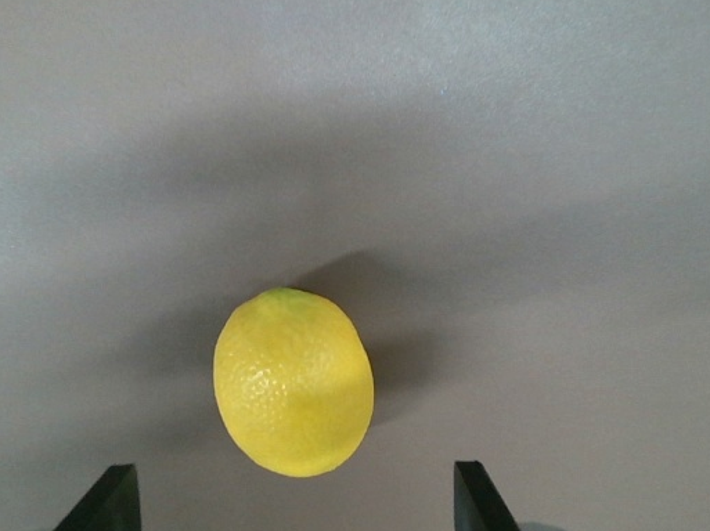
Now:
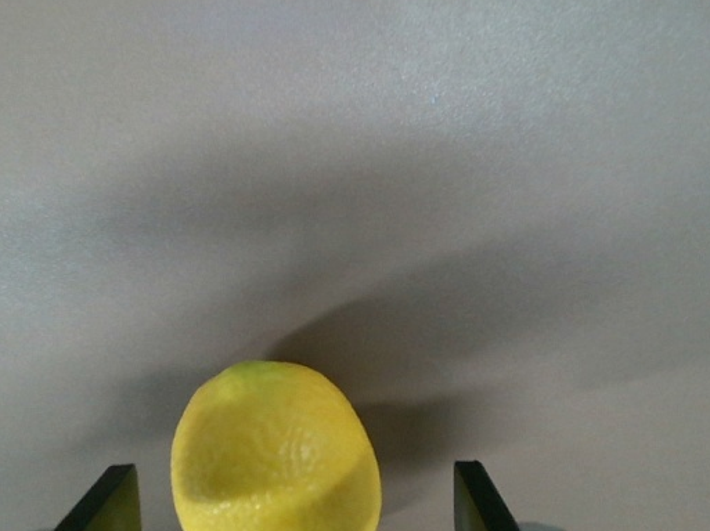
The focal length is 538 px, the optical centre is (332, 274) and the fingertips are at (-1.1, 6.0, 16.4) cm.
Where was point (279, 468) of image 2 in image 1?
[303, 366]
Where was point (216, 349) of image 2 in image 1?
[247, 280]
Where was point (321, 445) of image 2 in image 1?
[335, 354]
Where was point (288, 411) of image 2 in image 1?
[311, 326]
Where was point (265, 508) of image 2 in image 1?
[291, 394]
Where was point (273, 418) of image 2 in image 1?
[299, 330]
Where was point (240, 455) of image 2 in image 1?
[272, 356]
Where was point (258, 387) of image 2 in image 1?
[288, 307]
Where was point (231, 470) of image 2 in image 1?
[265, 366]
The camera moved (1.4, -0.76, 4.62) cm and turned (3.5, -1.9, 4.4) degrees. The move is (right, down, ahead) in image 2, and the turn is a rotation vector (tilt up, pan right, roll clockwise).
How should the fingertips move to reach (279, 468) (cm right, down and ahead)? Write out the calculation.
Match in image 1: (303, 366)
Lens distortion: small
Without the rotation = (303, 366) rotated by (-3.5, 1.9, -4.4) degrees = (329, 401)
Shift in y = 401 - 468 = -67 px
Pixels from centre = 401 - 274 = 127 px
Depth = (focal length · move down - pixels from centre · move ahead) / shift = (538 · (-0.76) - 127 · 4.62) / (-67) = (-408.88 - 586.74) / (-67) = -995.62 / (-67) = 14.9 cm
Right of the camera = (x - centre x) · depth / focal length = (279 - 332) · 14.9 / 538 = -1.5 cm
Down from the camera = (y - centre y) · depth / focal length = (468 - 274) · 14.9 / 538 = 5.4 cm
Offset = (right, down, depth) - fingertips = (-1.5, 5.4, 14.9) - (-1.1, 6.0, 16.4) = (-0.4, -0.6, -1.5) cm
If I closed now, would that point be between the fingertips? yes
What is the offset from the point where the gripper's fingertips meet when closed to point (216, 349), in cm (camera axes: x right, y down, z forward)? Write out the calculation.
Match in image 1: (247, 280)
Lens distortion: small
Without the rotation = (247, 280) rotated by (-3.5, 1.9, -4.4) degrees = (267, 319)
Shift in x = 267 - 216 = 51 px
Pixels from centre = 267 - 332 = -65 px
Depth = (focal length · move right - pixels from centre · move ahead) / shift = (538 · 1.4 - (-65) · 4.62) / 51 = (753.2 - (-300.3)) / 51 = 1053.5 / 51 = 20.7 cm
Right of the camera = (x - centre x) · depth / focal length = (216 - 332) · 20.7 / 538 = -4.5 cm
Down from the camera = (y - centre y) · depth / focal length = (349 - 274) · 20.7 / 538 = 2.9 cm
Offset = (right, down, depth) - fingertips = (-4.5, 2.9, 20.7) - (-1.1, 6.0, 16.4) = (-3.4, -3.1, 4.3) cm
If I closed now, would that point be between the fingertips? no
